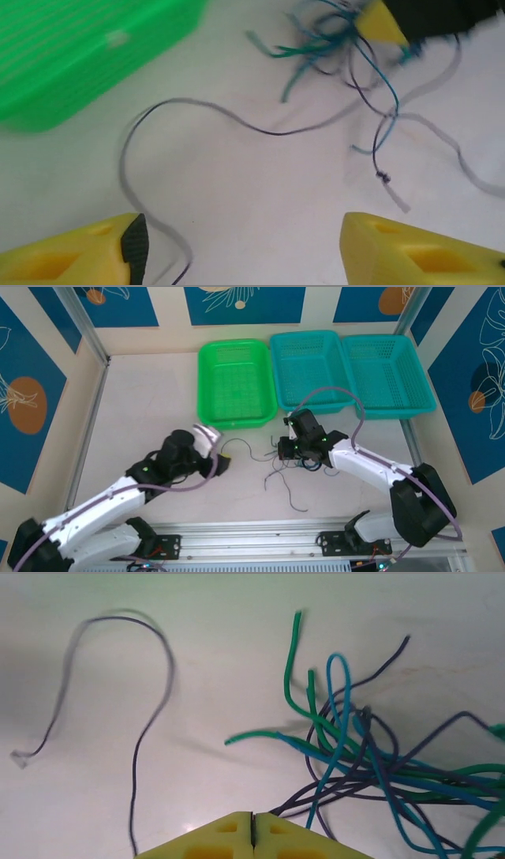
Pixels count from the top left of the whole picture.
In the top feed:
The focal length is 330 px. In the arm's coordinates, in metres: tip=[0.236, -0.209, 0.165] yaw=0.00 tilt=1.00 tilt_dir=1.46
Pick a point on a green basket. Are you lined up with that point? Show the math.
Green basket: pixel (71, 6)
Spot straight below the gripper: (209, 273)
Gap right in the picture: about -0.137 m
Gap up in the picture: about 0.220 m
Picture right, in the arm's axes = (cos(yaw), sin(yaw)) = (cos(0.00), sin(0.00)) = (1.000, 0.000)
Picture up, in the arm's axes = (-sin(yaw), cos(yaw)) = (0.000, 1.000)
Move = gap right * picture right + gap up * picture up = -0.137 * (1.000, 0.000) + 0.220 * (0.000, 1.000) = (-0.137, 0.220) m
Target = tip + move = (0.236, -0.209) + (-0.137, 0.220) = (0.099, 0.011) m
Length of the move = sqrt((-0.137)^2 + 0.220^2) = 0.259 m
Lined up (within 0.02 m)? 0.259 >= 0.02, so no
